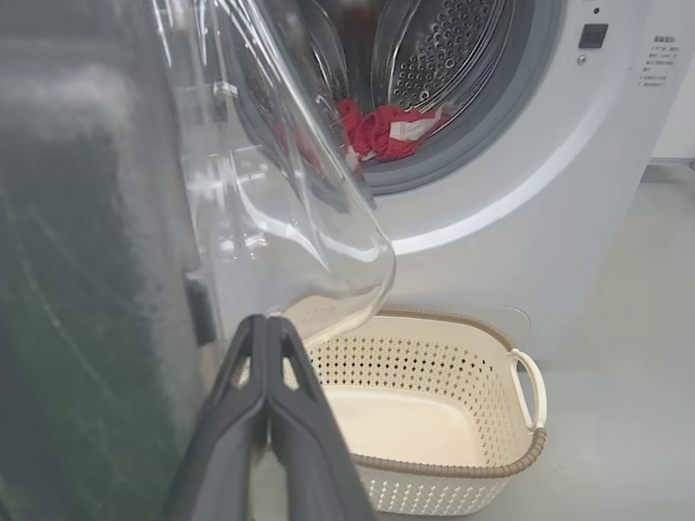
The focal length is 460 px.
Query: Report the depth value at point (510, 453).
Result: 522 millimetres
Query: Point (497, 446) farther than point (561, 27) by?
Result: 100 millimetres
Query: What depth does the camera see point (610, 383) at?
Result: 733 millimetres
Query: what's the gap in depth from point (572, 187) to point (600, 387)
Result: 185 millimetres
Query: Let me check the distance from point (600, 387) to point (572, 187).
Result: 346 millimetres
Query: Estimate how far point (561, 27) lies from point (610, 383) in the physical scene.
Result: 514 millimetres
